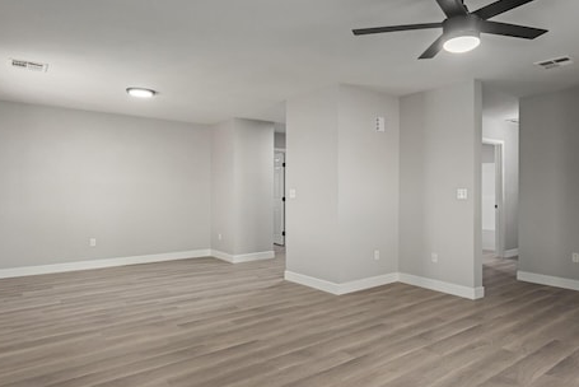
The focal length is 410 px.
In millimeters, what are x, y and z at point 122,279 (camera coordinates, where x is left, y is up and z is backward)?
(2297, -1183, -5878)

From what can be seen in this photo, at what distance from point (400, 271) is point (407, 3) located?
372 centimetres

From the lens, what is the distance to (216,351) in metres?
3.21

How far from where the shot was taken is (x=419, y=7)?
2731 millimetres

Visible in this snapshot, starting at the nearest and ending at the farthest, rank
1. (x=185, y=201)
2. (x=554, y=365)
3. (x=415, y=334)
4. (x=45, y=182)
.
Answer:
(x=554, y=365) → (x=415, y=334) → (x=45, y=182) → (x=185, y=201)

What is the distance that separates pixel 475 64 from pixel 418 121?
51.3 inches

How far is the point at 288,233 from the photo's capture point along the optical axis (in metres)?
5.66

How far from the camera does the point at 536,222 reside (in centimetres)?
549

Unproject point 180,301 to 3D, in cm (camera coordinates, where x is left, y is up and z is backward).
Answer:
(121, -119, -471)

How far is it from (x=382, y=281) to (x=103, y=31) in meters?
4.13

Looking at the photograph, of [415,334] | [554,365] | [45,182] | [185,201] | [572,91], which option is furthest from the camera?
[185,201]

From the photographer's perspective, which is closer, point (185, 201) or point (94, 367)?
point (94, 367)

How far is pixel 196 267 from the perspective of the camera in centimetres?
667

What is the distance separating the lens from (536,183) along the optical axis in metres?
5.49

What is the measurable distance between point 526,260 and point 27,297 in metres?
6.33

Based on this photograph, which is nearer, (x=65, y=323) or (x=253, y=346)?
(x=253, y=346)

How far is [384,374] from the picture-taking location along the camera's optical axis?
9.04ft

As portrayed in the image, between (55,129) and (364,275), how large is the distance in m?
5.04

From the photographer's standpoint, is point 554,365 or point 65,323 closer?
point 554,365

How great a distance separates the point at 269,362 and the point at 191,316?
139cm

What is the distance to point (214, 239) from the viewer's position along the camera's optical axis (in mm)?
7830

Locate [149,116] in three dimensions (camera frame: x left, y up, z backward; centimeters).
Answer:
(236, 131, -708)

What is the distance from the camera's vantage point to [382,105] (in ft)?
17.4
